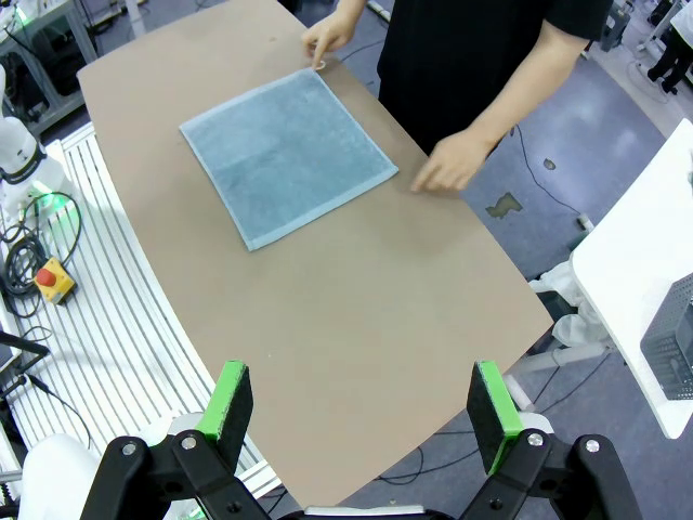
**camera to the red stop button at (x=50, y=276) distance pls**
Somewhere near 68.5 cm.

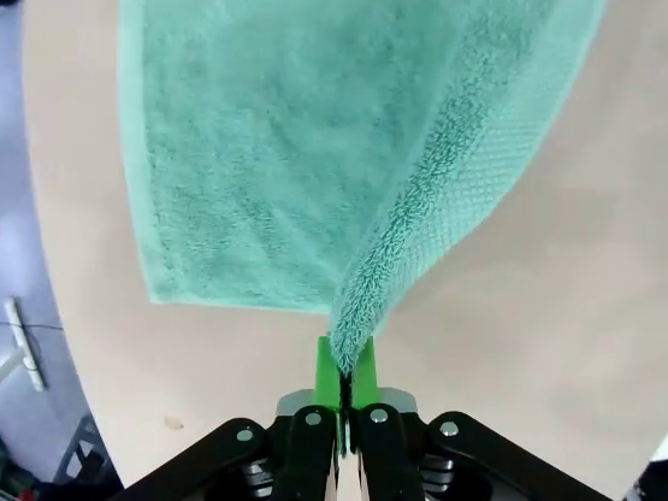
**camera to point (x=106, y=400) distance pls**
Somewhere near 37.4 cm.

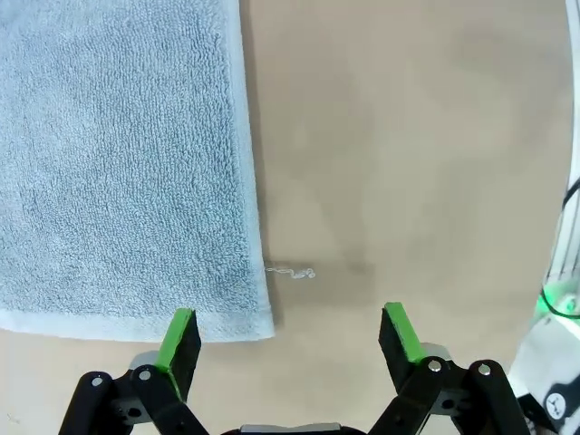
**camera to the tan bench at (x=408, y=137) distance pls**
Somewhere near 13.6 cm.

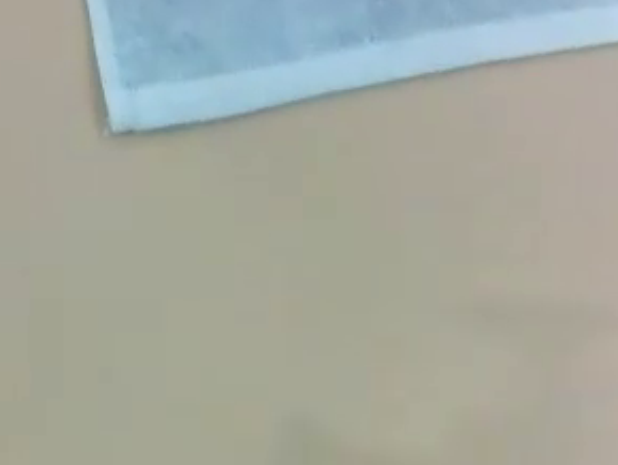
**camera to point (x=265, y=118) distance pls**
Somewhere near 33.3 cm.

